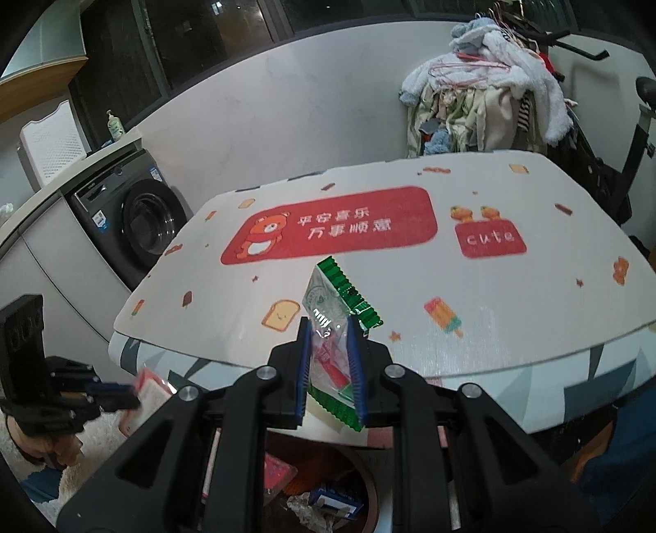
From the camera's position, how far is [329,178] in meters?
0.582

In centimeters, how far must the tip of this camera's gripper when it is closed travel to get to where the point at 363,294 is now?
16.0

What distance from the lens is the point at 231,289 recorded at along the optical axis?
366 millimetres

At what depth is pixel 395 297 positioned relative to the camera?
0.267 meters

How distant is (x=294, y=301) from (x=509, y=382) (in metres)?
0.255

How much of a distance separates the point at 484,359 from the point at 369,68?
125.6cm

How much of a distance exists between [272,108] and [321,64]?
318 millimetres

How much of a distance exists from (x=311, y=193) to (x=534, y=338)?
19.44 inches

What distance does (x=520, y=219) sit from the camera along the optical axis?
288mm

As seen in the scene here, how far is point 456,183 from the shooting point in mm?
405

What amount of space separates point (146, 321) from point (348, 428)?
403 mm

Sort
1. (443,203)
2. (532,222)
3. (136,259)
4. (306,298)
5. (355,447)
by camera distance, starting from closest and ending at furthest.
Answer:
(306,298) → (355,447) → (532,222) → (443,203) → (136,259)

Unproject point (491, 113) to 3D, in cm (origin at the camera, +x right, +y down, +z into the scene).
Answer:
(49.2, -44.8, 54.1)

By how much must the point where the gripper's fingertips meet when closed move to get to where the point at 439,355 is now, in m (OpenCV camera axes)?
(0.099, 0.048, 0.072)

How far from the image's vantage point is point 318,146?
1179 mm

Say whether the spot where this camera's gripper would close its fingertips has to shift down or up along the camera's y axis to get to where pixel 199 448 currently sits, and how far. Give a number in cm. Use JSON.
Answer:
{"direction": "down", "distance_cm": 1.7}

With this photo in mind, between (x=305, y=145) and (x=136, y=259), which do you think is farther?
(x=305, y=145)

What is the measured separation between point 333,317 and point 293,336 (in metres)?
0.157

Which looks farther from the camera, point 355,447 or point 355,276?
point 355,276

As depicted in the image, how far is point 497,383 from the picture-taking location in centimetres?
16.1

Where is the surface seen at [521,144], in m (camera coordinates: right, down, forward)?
(0.658, -0.400, 0.599)

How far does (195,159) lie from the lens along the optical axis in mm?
1151

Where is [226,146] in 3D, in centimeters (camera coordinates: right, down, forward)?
(-52.9, -59.9, 113.0)

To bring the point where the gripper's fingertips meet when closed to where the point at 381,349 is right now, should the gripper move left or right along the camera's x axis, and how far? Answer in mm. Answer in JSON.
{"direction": "right", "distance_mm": 20}

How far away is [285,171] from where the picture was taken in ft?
4.112

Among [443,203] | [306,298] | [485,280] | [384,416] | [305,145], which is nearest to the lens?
[384,416]

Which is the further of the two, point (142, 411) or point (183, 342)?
point (183, 342)
